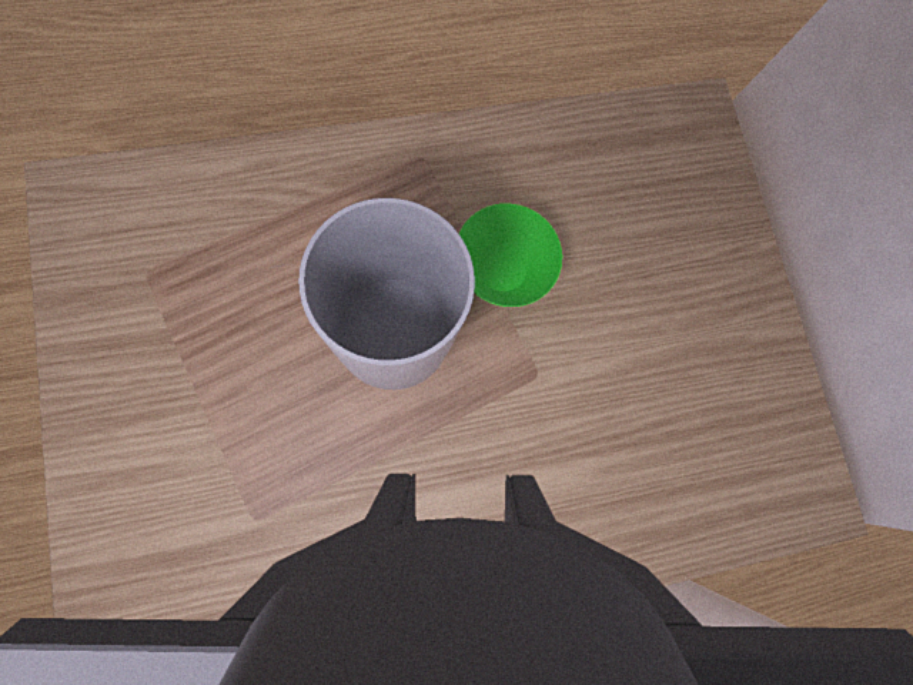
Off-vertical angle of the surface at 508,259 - 90°
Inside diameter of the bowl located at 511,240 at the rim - 106 mm
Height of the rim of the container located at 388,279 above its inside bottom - 176 mm
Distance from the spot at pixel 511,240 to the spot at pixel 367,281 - 159 mm
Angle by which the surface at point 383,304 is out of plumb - 90°
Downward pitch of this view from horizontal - 78°
